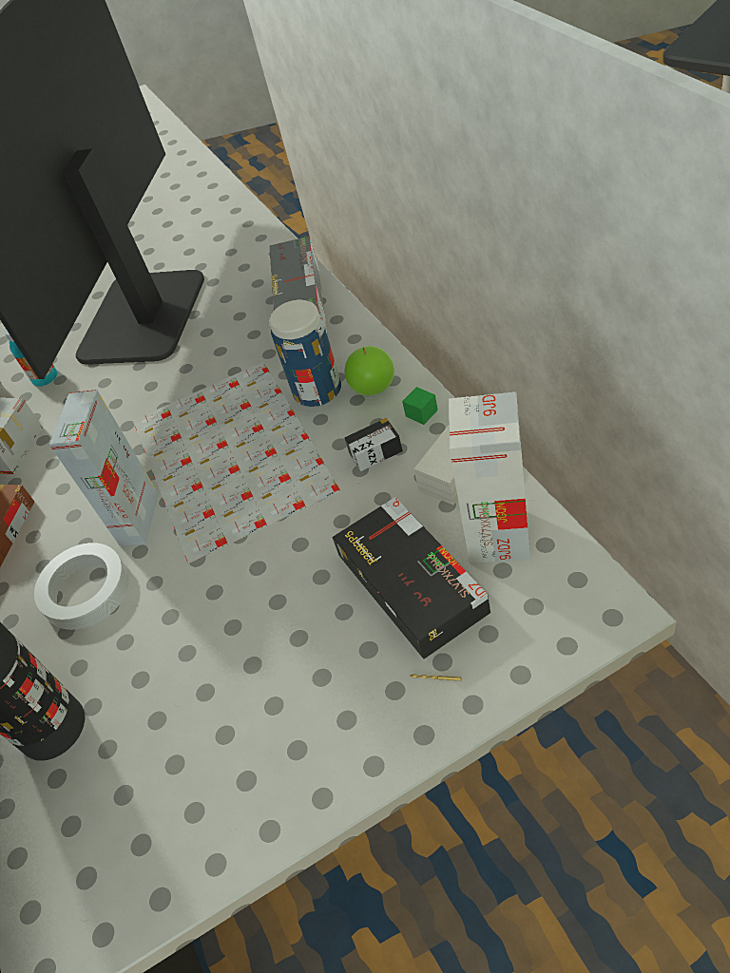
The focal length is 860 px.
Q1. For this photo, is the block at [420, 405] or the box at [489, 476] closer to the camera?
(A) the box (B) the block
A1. (A) the box

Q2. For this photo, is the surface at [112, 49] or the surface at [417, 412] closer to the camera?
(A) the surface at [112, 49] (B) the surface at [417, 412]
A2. (B) the surface at [417, 412]

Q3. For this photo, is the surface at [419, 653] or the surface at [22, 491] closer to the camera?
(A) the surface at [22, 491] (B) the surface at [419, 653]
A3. (B) the surface at [419, 653]

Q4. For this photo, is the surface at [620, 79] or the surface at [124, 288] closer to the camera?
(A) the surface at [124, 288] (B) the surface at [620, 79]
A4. (B) the surface at [620, 79]

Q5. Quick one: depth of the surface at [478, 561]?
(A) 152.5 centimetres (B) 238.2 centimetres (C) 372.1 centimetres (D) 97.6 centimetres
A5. (D) 97.6 centimetres

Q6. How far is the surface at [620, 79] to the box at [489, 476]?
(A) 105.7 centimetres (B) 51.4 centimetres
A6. (B) 51.4 centimetres

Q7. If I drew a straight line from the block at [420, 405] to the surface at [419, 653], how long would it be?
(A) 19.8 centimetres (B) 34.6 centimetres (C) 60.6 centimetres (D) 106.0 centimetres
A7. (B) 34.6 centimetres

